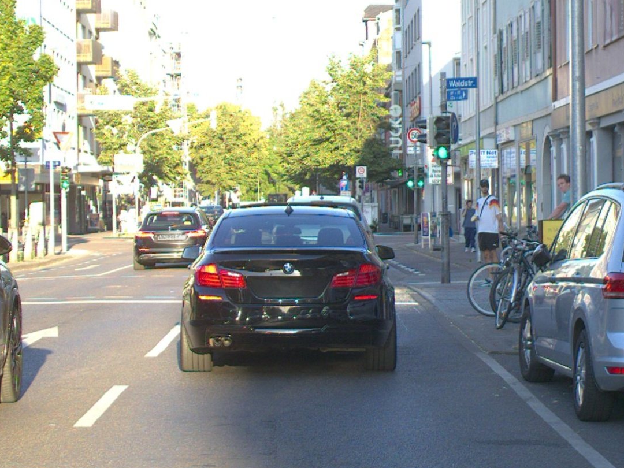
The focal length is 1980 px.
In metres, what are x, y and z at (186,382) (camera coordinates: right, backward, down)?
(-1.05, -16.54, 1.23)

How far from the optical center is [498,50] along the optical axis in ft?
234

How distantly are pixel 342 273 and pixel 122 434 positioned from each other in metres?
3.79

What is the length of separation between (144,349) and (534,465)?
9.18 meters

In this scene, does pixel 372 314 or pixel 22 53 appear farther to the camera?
pixel 22 53

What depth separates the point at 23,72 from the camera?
5573cm

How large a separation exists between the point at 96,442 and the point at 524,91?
1986 inches

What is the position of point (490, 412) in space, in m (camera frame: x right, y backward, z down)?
(1.30, -14.35, 1.29)

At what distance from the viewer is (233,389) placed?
52.2ft

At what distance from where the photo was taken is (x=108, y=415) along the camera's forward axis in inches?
552

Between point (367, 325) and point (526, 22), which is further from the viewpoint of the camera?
point (526, 22)

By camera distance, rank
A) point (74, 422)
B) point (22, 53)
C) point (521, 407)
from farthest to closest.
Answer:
1. point (22, 53)
2. point (521, 407)
3. point (74, 422)

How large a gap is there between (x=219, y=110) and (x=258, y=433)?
62.8m

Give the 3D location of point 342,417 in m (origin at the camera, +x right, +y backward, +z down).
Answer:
(0.22, -14.04, 1.29)

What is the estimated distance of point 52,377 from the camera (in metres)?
17.0

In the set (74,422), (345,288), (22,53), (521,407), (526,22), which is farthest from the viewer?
(526,22)

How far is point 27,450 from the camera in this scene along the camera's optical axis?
12.1 metres

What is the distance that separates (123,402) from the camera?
14930 mm

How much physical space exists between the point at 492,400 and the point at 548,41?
4162 cm

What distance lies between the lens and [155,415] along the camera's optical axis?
46.0 ft

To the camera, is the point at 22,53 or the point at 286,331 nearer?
the point at 286,331

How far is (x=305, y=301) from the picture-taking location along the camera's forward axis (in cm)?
1616

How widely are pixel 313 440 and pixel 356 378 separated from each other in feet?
13.4
